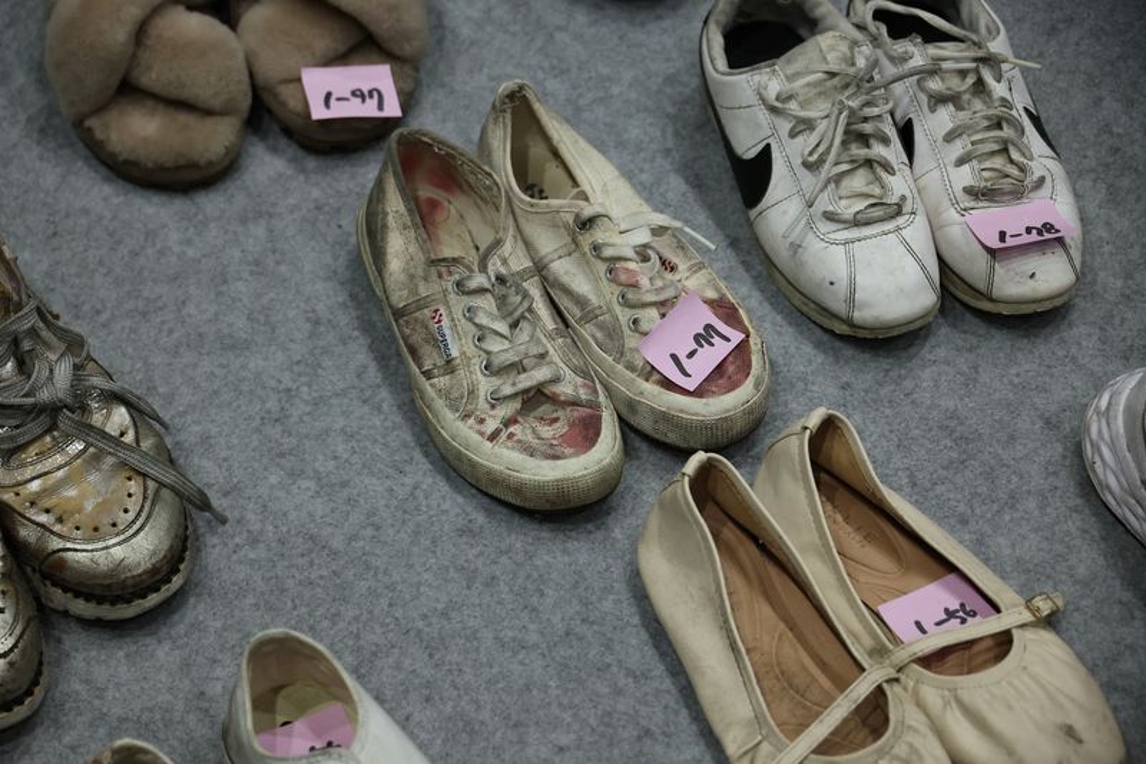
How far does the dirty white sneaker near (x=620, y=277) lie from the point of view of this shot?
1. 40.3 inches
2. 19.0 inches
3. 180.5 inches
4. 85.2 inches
1
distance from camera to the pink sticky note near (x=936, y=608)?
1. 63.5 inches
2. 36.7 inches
2
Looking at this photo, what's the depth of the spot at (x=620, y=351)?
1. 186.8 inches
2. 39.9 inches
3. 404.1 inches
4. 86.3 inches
2
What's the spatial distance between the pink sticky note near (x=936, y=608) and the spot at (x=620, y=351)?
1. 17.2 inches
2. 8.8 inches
2
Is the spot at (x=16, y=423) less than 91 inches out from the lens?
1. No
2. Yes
2
